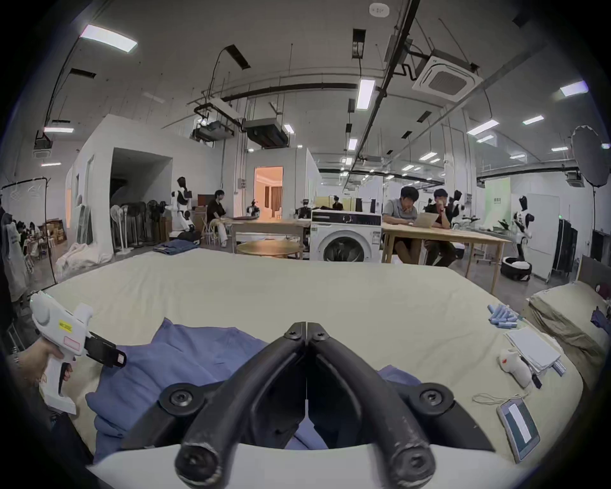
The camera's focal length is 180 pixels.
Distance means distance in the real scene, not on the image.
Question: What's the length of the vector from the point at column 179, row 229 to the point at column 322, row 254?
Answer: Approximately 3.84m

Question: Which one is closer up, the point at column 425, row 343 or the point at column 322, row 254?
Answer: The point at column 425, row 343

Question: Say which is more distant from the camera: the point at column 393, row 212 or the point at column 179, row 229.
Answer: The point at column 179, row 229

